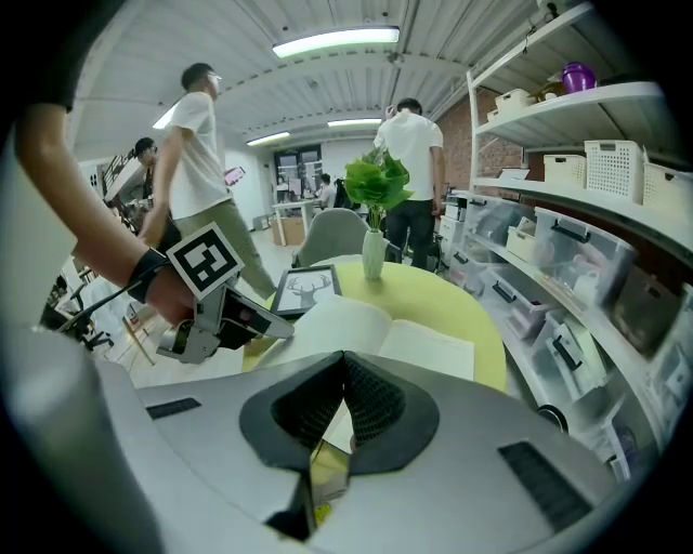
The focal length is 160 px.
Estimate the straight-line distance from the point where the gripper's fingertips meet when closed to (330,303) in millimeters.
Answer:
227

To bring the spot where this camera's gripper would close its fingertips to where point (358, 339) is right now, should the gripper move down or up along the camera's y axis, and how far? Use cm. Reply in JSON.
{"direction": "down", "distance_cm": 5.3}

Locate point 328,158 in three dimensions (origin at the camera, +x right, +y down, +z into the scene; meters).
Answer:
(-0.554, -3.589, 4.419)

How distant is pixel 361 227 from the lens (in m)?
0.912

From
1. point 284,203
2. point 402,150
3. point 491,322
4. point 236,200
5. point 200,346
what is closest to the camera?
point 200,346

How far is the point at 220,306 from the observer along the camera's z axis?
0.509 ft

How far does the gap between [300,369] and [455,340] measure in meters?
0.268

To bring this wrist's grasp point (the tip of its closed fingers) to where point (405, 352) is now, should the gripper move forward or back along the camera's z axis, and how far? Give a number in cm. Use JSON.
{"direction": "forward", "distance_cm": 12.4}

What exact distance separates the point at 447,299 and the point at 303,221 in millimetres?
2721

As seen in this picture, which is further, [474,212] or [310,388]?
[474,212]

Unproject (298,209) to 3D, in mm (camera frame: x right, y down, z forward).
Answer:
(-927, -1255, 2953)

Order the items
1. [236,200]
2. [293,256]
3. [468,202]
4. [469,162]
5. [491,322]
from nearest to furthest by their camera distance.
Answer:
[491,322] < [293,256] < [468,202] < [469,162] < [236,200]

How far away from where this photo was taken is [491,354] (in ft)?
0.672

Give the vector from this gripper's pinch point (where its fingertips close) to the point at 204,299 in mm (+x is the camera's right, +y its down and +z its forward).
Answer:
(-147, -26, 37)

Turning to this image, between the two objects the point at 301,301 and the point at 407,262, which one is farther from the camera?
the point at 407,262

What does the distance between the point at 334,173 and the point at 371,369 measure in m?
5.478

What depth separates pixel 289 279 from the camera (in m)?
0.425

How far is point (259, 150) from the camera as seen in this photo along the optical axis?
416.4cm

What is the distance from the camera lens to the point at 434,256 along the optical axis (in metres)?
1.790

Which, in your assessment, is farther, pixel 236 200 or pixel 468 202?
pixel 236 200

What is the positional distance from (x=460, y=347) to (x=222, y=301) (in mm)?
341

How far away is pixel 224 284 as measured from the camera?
15.6 centimetres

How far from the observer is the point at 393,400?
61 mm

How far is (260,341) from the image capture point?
0.842 feet

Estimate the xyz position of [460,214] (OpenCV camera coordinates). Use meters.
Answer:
(1.272, -0.668, 1.550)

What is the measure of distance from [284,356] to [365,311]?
0.167 m

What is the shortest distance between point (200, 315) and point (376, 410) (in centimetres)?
19.3
